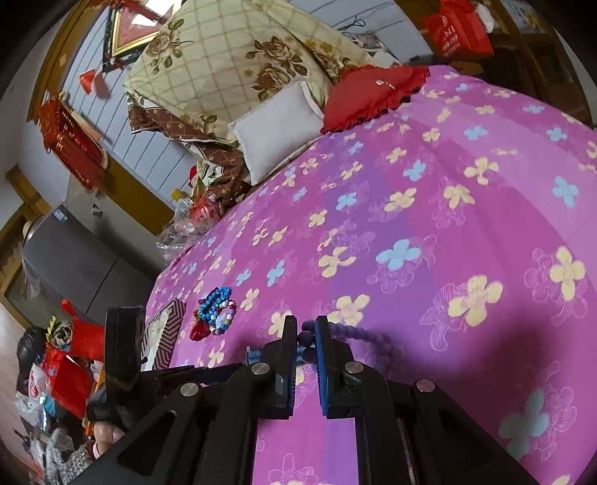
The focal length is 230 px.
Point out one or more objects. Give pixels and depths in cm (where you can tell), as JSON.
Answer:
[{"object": "white pillow", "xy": [275, 126], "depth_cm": 82.4}, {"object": "zigzag-patterned tray", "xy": [166, 334], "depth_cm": 45.6}, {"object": "red cushion", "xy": [372, 93], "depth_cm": 46.1}, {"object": "purple bead bracelet", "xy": [358, 332]}]

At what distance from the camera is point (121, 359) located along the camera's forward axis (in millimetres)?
130

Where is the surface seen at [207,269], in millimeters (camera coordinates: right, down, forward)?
(-253, 13, 590)

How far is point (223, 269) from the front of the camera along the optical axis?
50.0 centimetres

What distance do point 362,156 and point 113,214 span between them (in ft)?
6.277

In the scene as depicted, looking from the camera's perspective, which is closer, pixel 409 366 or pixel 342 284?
pixel 409 366

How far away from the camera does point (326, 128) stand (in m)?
0.668

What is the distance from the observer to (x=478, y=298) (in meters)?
0.132

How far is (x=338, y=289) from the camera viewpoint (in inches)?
9.43

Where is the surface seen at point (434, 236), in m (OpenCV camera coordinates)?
(0.128, -0.026, 0.191)

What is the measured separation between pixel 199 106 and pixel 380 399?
1212mm

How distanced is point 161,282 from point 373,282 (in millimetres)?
1014

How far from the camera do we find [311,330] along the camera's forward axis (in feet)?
0.426

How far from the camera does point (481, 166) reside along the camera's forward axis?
185mm

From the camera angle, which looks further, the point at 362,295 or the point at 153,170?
the point at 153,170

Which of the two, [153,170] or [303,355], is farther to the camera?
[153,170]

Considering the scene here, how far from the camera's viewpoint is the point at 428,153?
0.262 meters

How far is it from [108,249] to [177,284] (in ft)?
3.966
